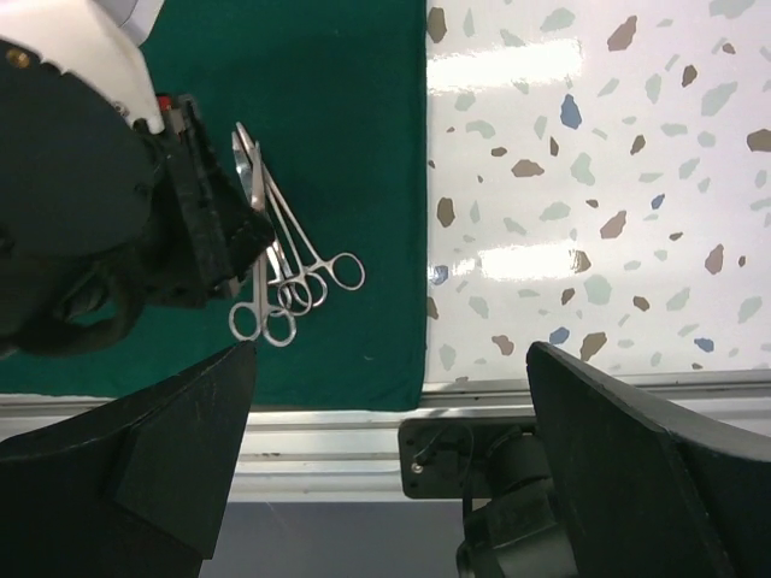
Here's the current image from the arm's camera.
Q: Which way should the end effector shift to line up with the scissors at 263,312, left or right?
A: left
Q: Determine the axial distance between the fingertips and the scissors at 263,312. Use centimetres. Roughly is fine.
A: 14
